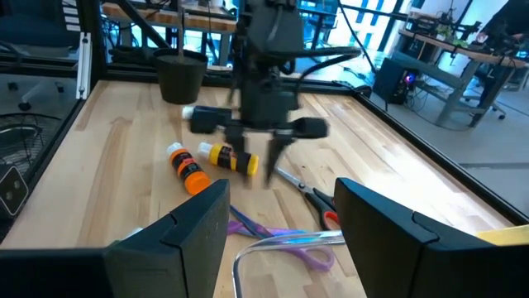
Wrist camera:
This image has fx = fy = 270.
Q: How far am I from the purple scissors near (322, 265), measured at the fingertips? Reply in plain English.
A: The separation between the fingertips and the purple scissors near (322, 265) measures 25.4 centimeters.
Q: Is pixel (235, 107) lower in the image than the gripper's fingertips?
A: No.
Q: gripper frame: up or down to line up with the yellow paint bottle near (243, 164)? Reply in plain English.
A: To aim directly at the yellow paint bottle near (243, 164), the end effector must shift, in its own frame, down.
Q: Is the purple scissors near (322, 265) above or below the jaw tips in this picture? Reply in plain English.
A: The purple scissors near (322, 265) appears below the jaw tips in the picture.
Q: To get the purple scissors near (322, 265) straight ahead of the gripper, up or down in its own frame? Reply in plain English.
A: For pointing at the purple scissors near (322, 265), the required vertical shift in the end effector's frame is down.
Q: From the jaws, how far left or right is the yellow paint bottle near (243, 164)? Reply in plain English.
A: With respect to the gripper tips, the lateral displacement of the yellow paint bottle near (243, 164) is 4.4 centimeters to the left.
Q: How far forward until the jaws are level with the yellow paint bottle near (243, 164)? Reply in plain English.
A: Along the tool axis, the yellow paint bottle near (243, 164) sits beyond the tool tip by 29.5 centimeters.
